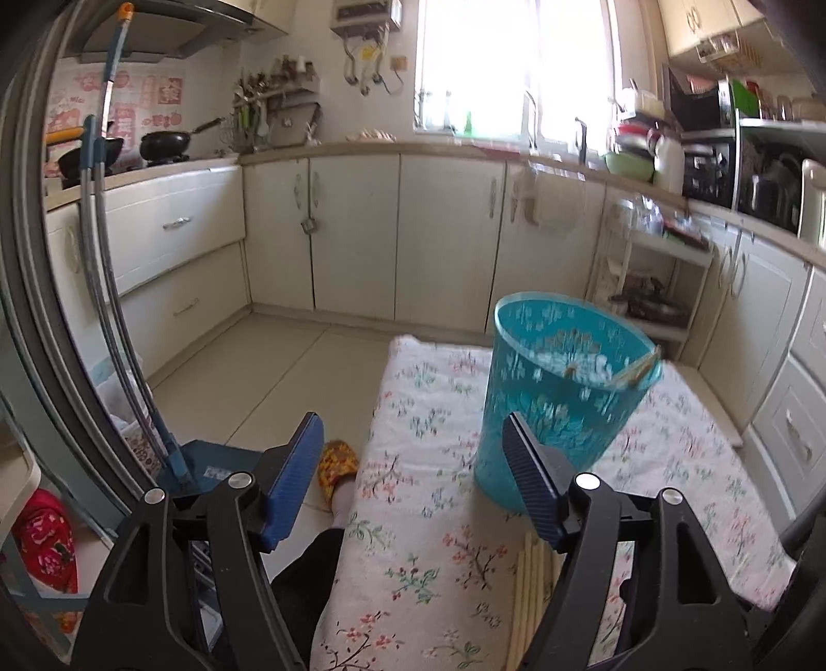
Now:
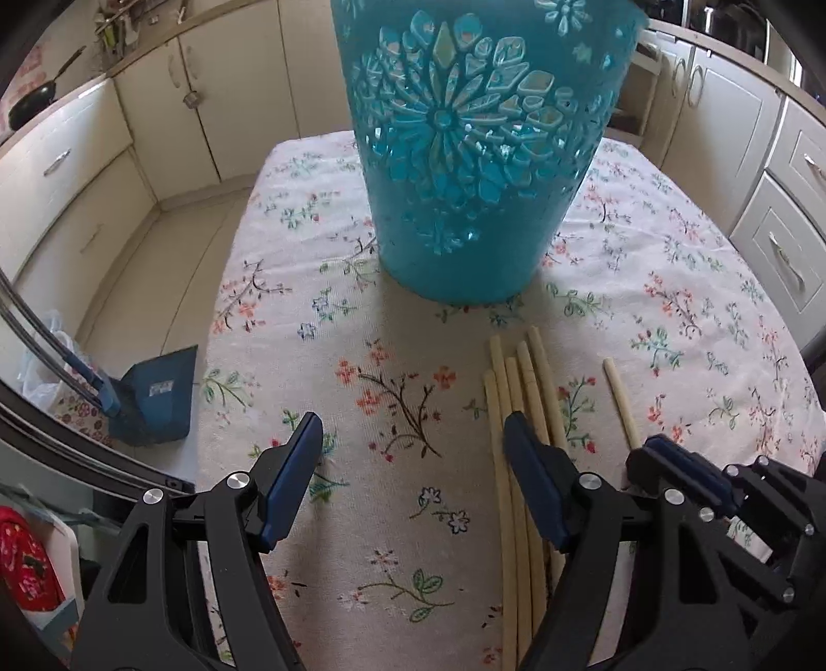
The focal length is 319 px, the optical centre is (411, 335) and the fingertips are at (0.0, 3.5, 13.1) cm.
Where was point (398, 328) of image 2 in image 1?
[481, 520]
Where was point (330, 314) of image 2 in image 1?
[442, 504]
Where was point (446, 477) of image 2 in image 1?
[492, 600]
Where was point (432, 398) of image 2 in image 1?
[492, 561]
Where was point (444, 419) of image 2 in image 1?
[496, 572]
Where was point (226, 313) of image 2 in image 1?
[373, 486]
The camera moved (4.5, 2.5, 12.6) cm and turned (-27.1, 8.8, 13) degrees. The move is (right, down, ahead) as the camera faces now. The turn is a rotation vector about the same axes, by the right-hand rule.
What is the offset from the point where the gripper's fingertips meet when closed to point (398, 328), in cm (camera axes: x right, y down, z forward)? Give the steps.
In image 1: (481, 520)
Lens distortion: too large to triangulate
Estimated depth ≈ 15.8 cm
Right of the camera = (x − centre x) × depth ÷ focal length = (398 − 411) × 15.8 ÷ 319 = -0.6 cm
Down from the camera = (y − centre y) × depth ÷ focal length = (328 − 335) × 15.8 ÷ 319 = -0.3 cm
Offset = (right, down, depth) − fingertips = (-0.6, -0.3, 15.8) − (0.0, 3.5, 13.1) = (-0.6, -3.8, 2.7) cm
Between the fingers? no
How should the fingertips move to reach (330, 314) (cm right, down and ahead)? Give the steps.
In image 1: (442, 504)
Lens distortion: too large to triangulate
Estimated depth ≈ 16.2 cm
Right of the camera = (x − centre x) × depth ÷ focal length = (330 − 411) × 16.2 ÷ 319 = -4.1 cm
Down from the camera = (y − centre y) × depth ÷ focal length = (314 − 335) × 16.2 ÷ 319 = -1.1 cm
Offset = (right, down, depth) − fingertips = (-4.1, -1.1, 16.2) − (0.0, 3.5, 13.1) = (-4.1, -4.6, 3.1) cm
Between the fingers? no
